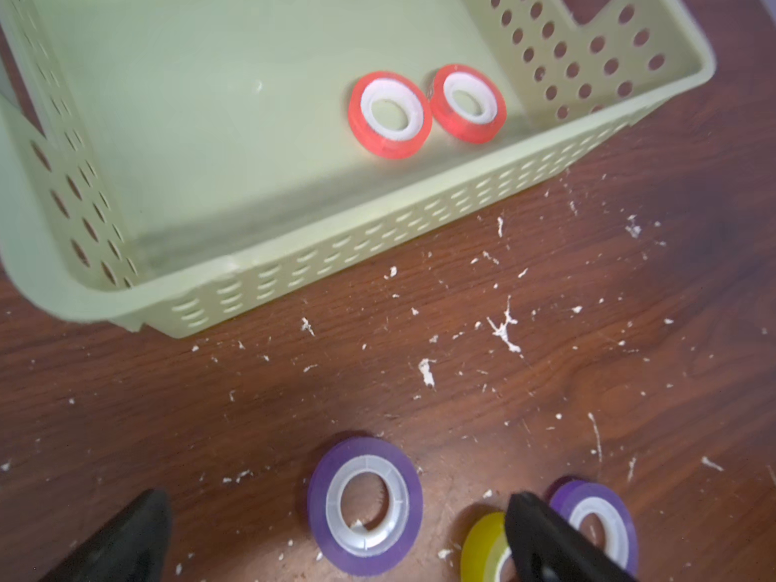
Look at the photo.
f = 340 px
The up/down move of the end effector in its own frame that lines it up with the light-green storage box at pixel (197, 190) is 6 centimeters up.
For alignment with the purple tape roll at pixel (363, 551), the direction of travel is right.
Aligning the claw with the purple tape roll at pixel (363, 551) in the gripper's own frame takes 1 centimeter right and 7 centimeters down.
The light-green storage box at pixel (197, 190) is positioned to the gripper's left.
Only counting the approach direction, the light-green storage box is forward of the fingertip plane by 12 centimeters.
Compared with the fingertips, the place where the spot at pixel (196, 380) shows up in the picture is higher.
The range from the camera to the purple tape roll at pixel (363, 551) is 15 centimeters.
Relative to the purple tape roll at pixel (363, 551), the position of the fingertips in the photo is higher.
